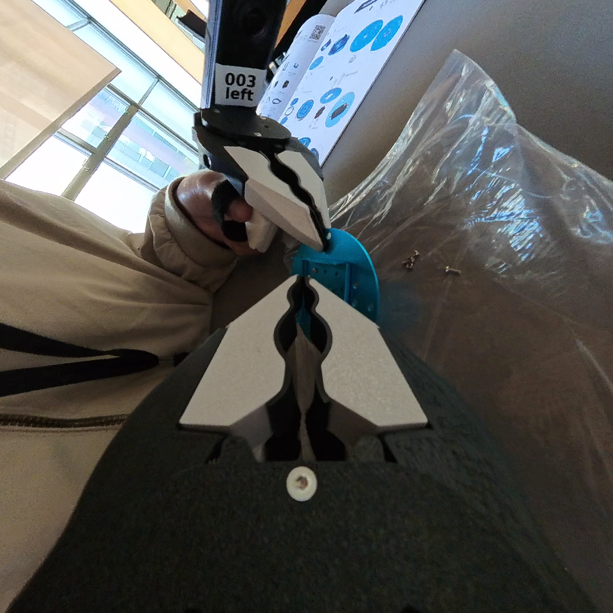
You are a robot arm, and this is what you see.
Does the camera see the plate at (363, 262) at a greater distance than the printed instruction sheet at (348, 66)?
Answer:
No.
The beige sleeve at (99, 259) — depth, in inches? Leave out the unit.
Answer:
10.4
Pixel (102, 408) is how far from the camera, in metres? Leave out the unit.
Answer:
0.207
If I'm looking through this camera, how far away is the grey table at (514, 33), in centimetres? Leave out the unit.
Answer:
15.5
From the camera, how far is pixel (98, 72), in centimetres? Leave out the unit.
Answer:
242.6
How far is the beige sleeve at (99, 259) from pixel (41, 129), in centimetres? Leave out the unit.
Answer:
253.4
